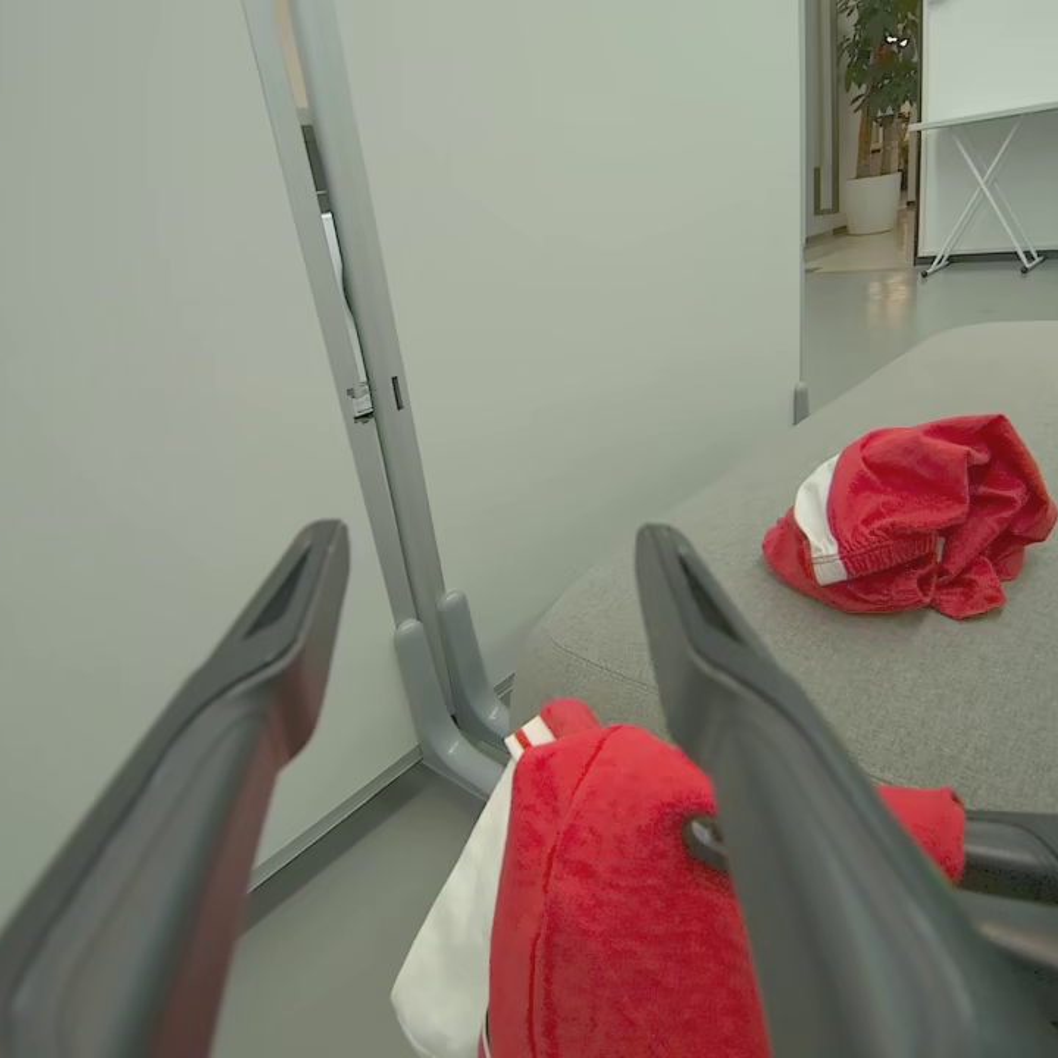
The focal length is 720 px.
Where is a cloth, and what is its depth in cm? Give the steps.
Location: (917, 516)
Edges: (893, 428), (921, 605)
Size in pixels = √((921 − 893)² + (605 − 428)²) = 179 px
True size ≈ 11.2 cm
Distance = focal length × true size / size in pixels = 720 × 11.2 / 179 = 45.1 cm
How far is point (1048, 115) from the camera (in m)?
2.947
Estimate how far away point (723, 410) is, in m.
1.202
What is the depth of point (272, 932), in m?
0.722
